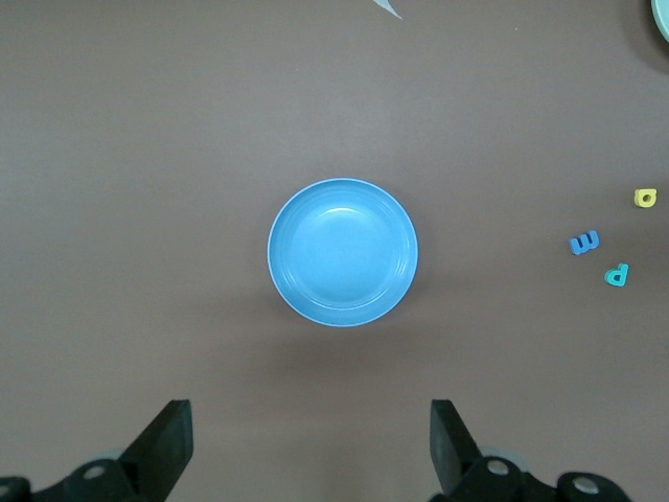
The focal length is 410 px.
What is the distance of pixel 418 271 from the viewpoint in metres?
0.558

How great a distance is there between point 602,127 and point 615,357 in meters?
0.323

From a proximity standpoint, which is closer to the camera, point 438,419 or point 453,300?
point 438,419

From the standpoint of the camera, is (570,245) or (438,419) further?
(570,245)

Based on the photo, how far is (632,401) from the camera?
58.7 cm

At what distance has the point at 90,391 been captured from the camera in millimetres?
583

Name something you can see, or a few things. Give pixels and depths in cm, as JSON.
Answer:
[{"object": "blue plate", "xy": [342, 252], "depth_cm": 55.0}]

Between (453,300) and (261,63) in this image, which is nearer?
(261,63)

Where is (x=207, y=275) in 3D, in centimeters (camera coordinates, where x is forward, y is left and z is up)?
(55.9, 18.0, -2.7)

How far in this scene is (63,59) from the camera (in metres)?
0.517

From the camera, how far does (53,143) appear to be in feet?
1.747

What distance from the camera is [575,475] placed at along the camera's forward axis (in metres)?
0.100

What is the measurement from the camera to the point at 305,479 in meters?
0.603

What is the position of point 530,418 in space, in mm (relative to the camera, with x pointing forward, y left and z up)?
(590, -283, -240)

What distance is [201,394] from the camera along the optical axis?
583 millimetres

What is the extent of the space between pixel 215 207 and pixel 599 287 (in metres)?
0.543

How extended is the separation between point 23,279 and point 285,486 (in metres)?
0.479

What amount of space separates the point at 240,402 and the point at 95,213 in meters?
0.331
